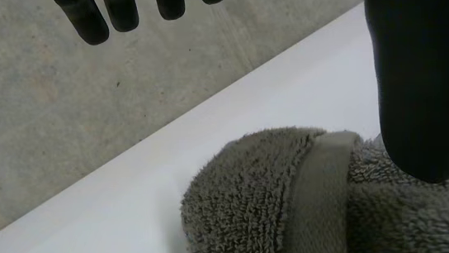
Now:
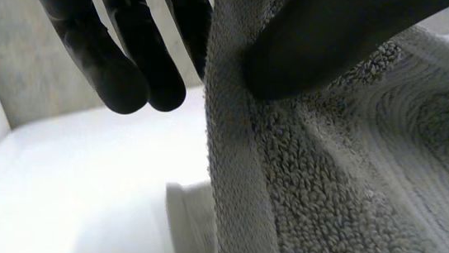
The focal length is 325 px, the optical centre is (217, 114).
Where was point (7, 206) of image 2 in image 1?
out of view
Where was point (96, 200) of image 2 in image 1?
out of view
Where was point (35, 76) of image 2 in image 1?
out of view
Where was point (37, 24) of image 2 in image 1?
out of view
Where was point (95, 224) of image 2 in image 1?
out of view
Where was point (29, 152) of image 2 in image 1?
out of view
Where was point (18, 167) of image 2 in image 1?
out of view
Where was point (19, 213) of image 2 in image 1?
out of view
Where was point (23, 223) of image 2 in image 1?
out of view
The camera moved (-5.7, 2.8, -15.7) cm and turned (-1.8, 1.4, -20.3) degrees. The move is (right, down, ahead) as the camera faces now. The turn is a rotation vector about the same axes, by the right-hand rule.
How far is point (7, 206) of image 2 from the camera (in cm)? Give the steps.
Match in image 1: out of view, so can't triangulate
Depth ≈ 35.7 cm
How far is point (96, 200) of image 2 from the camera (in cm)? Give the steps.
Match in image 1: out of view, so can't triangulate
Depth ≈ 33.8 cm
